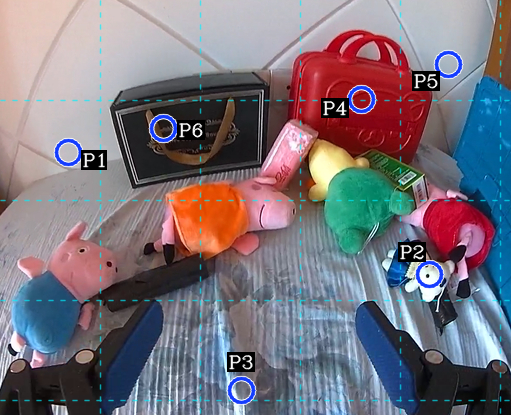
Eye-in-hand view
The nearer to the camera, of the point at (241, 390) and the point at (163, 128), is the point at (241, 390).
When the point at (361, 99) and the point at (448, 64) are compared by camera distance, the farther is the point at (448, 64).
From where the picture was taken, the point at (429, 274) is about 283 millimetres away.
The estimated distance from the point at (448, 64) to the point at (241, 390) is 911 millimetres.
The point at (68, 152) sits 513 millimetres from the camera.
